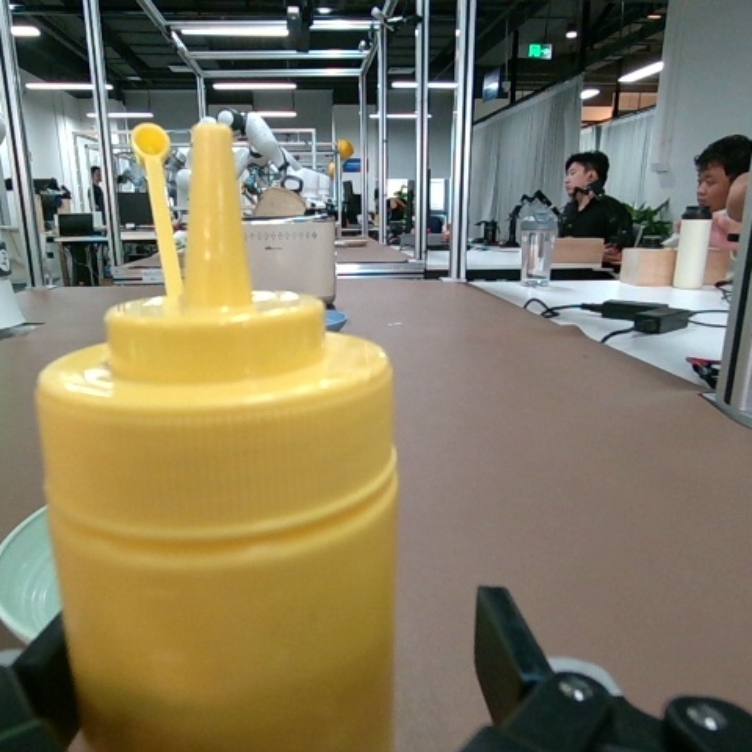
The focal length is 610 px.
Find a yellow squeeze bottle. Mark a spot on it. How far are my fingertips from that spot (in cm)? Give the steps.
Where the fingertips would meet: at (303, 599), depth ≈ 16.4 cm
Yellow squeeze bottle: at (220, 455), depth ≈ 8.3 cm
Ahead = object depth - fingertip depth = 8.3 - 16.4 = -8.1 cm
Right of the fingertips ≈ -0.6 cm
Down from the fingertips ≈ -4.9 cm
Total distance = √(ahead² + right² + down²) = √((-8.1)² + (-0.6)² + (-4.9)²) = 9.5 cm
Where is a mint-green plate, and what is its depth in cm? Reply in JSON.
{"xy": [21, 583], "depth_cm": 29.7}
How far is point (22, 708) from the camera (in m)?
0.100
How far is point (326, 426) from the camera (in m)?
0.087
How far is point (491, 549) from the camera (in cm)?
35.4
